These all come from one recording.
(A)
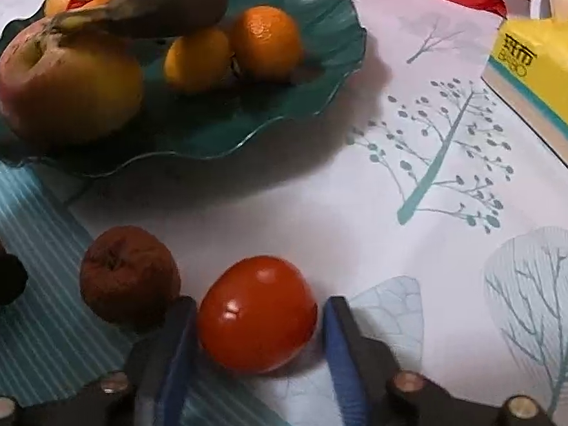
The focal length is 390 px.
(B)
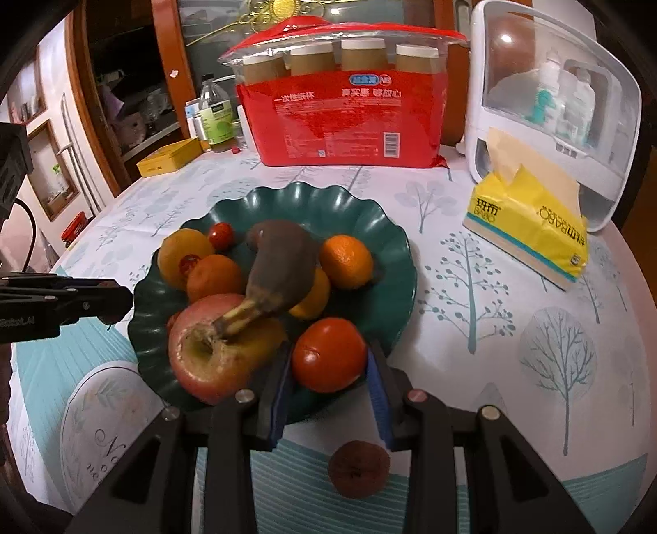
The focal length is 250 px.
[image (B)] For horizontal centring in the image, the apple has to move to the right.
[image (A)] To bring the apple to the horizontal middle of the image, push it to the right.
